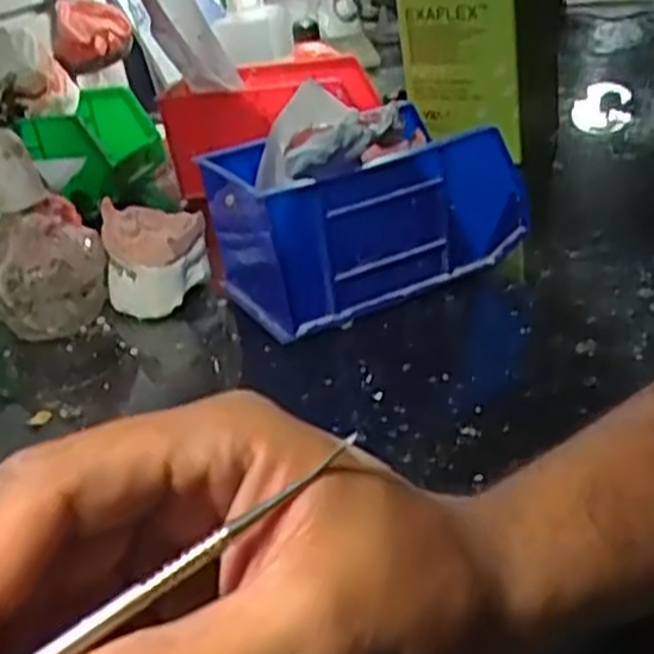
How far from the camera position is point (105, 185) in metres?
0.716

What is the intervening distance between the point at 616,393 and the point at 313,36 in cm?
76.1

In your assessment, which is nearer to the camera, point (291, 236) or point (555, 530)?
point (555, 530)

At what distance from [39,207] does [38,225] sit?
15mm

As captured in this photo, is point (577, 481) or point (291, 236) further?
point (291, 236)

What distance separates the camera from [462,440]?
38.1cm

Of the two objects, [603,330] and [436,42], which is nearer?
[603,330]

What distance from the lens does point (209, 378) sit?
574 mm

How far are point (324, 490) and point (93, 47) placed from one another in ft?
2.475

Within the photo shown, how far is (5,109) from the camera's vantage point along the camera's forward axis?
0.694m

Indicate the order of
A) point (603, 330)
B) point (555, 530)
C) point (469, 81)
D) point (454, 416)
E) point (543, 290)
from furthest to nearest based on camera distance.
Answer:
point (469, 81)
point (543, 290)
point (603, 330)
point (454, 416)
point (555, 530)

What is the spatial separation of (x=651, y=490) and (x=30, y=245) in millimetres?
392

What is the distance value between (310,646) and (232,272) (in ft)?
1.331

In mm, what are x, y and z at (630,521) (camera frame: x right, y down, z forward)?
(80, 51, 226)

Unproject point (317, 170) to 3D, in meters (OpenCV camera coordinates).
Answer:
(-0.005, -0.087, 0.489)

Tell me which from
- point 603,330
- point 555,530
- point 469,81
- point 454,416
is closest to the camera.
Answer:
point 555,530

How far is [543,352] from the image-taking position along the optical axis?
17.12 inches

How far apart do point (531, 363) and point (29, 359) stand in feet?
0.961

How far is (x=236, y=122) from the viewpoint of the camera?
0.702 meters

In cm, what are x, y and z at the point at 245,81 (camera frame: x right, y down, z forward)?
(-7.2, -21.9, 78.4)

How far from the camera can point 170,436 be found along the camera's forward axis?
17.9 centimetres

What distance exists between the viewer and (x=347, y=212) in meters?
0.468

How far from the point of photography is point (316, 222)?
465 millimetres
